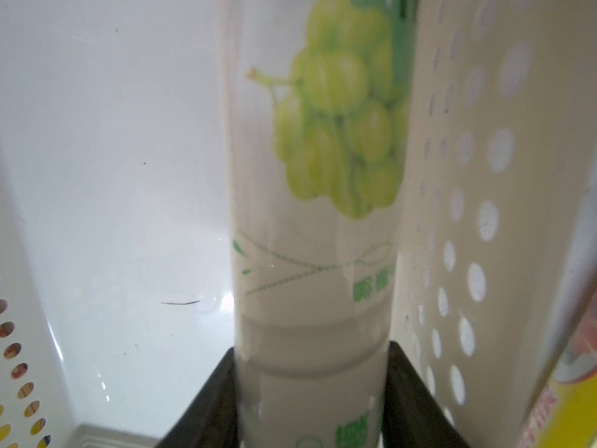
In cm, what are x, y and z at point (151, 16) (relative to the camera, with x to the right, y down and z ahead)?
(-6.8, -8.9, 11.7)

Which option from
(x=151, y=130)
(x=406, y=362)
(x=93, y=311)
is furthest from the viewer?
(x=93, y=311)

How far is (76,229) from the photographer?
0.152 meters

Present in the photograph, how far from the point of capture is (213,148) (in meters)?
0.130

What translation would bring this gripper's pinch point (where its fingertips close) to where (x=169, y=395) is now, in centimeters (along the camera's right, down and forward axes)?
(-9.3, 6.2, 8.2)

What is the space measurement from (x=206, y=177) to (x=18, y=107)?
106 mm

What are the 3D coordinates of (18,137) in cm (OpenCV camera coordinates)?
(-15.3, -4.4, 14.0)

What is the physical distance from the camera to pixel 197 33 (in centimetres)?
11.6

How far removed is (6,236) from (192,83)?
13.7 cm

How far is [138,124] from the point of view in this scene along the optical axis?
0.132 metres

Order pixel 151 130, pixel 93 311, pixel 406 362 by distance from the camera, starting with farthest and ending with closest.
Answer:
pixel 93 311 → pixel 151 130 → pixel 406 362

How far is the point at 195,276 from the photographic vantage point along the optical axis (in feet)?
0.496

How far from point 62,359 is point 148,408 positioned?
2.57 inches

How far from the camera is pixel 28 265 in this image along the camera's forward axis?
0.155 meters

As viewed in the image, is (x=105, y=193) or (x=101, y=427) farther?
(x=101, y=427)

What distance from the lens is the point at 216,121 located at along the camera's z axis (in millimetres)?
126

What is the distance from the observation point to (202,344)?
16.3 cm

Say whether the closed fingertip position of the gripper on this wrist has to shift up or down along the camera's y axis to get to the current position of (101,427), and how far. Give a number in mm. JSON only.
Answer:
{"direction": "down", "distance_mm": 91}

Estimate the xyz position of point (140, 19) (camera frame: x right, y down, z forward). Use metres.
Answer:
(-0.074, -0.089, 0.118)

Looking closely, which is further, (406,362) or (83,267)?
(83,267)

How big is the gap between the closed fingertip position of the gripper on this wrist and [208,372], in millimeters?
105

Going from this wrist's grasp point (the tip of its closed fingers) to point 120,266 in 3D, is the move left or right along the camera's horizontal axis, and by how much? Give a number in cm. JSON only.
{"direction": "left", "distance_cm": 11.1}

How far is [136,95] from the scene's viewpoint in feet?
0.421

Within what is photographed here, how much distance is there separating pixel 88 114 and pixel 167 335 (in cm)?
12.7

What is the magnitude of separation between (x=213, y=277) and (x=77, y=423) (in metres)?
0.157

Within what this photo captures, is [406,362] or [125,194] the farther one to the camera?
[125,194]

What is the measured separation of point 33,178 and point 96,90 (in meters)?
0.064
